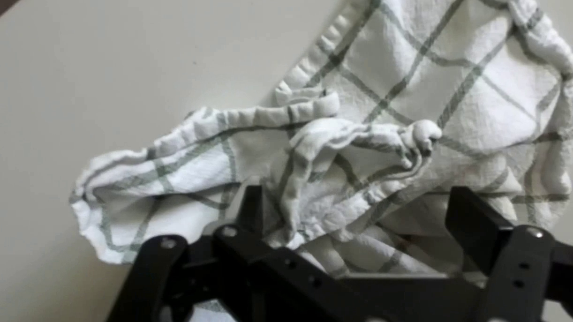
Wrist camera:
**Question:** What's the distance from my viewpoint to the surface at (196, 205) (millimetres)? Number only.
**Answer:** 194

**Question:** From the surface at (468, 296), how far is the surface at (177, 195) (millimetres)? Number only.
**Answer:** 153

**Question:** is the towel @ (402, 90) further away than 400 millimetres from cam
Return a boolean.
**Answer:** False

